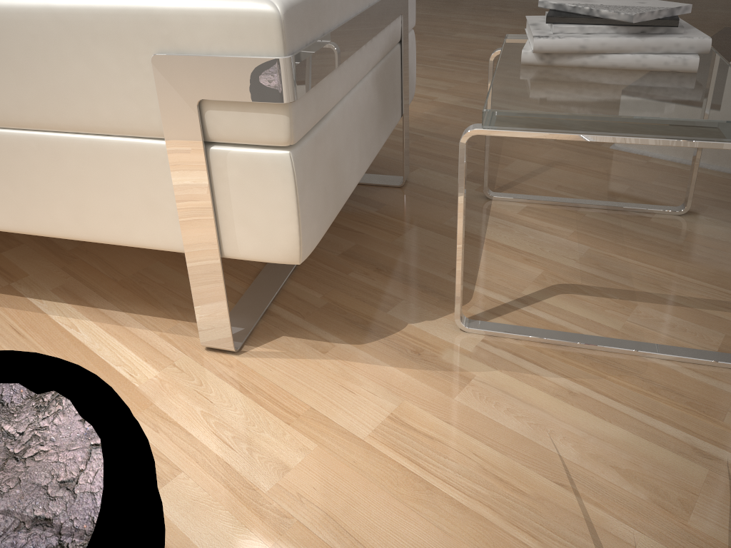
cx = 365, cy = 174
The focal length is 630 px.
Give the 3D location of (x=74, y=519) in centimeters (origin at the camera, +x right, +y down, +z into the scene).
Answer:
(-19, 23, 41)

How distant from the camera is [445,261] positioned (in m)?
1.28

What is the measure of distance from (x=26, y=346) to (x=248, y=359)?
15.5 inches

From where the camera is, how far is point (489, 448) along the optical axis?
845 mm

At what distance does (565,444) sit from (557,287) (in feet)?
1.25

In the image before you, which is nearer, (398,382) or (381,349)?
(398,382)

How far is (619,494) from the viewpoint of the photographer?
77cm

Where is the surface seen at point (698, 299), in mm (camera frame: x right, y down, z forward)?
(604, 227, 1134)

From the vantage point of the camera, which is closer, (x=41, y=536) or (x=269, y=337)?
(x=41, y=536)

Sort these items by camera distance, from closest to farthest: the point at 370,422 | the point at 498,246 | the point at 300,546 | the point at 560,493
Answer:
the point at 300,546, the point at 560,493, the point at 370,422, the point at 498,246

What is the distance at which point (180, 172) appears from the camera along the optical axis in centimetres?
91

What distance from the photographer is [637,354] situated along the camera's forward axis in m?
1.00

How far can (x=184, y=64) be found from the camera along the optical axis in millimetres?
837

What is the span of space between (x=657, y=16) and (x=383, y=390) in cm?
76

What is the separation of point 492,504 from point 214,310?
50cm

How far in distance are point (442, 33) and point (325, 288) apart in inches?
96.7

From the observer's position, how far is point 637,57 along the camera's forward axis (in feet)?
3.48

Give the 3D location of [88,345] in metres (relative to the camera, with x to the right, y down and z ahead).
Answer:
(-0.47, 0.29, 1.07)

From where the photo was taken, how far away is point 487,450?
842 millimetres

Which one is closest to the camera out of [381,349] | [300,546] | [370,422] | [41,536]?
[41,536]

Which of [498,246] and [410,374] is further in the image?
[498,246]

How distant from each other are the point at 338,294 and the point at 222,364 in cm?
26

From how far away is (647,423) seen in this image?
0.87 meters
